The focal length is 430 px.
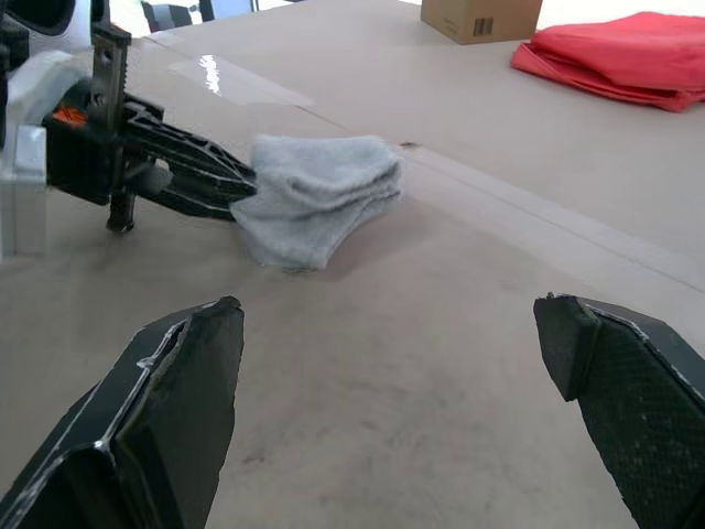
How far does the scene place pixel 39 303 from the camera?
20.0 centimetres

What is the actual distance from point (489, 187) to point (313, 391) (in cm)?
17.2

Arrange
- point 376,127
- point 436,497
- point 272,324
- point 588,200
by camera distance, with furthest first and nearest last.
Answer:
1. point 376,127
2. point 588,200
3. point 272,324
4. point 436,497

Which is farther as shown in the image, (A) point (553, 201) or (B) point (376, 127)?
(B) point (376, 127)

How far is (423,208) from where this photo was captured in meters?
0.250

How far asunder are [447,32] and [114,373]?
1.884ft

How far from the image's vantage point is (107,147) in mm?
195

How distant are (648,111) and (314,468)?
1.258 feet

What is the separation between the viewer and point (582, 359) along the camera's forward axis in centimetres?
8.3

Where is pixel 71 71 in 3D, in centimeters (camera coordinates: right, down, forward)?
(-12.1, -8.4, 18.5)

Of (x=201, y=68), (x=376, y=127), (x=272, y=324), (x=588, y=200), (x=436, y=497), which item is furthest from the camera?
(x=201, y=68)

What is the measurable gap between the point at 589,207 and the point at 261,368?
8.01 inches

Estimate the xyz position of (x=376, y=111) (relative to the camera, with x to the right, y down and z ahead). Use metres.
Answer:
(0.021, -0.127, 0.358)

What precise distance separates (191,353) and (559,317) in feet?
0.239

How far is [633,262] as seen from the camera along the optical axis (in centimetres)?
21.1

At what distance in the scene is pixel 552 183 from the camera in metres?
0.267

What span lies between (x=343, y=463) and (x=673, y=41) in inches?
17.64

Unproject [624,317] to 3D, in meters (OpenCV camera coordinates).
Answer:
(0.049, 0.010, 0.077)

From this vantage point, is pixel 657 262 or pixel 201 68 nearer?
pixel 657 262

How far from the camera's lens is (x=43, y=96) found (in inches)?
6.80

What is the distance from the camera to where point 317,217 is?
22.5 centimetres

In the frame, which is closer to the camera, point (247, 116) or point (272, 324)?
point (272, 324)

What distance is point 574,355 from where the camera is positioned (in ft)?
0.274
